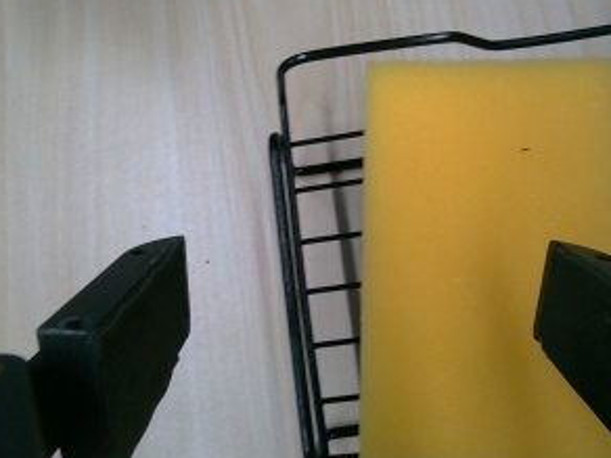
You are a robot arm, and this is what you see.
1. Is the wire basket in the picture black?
Yes, it's black.
2. depth from camera for the sponge seen at [490, 252]
Give it in centimeters. Round it. Answer in JSON.
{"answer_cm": 12}
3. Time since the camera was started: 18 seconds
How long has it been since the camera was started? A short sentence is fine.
It has been 18 seconds since the camera was started.
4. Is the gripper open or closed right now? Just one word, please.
Open
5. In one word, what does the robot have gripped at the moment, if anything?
Nothing
6. depth of pixel [91, 113]
Give it in centimeters. Round it. Answer in JSON.
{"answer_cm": 21}
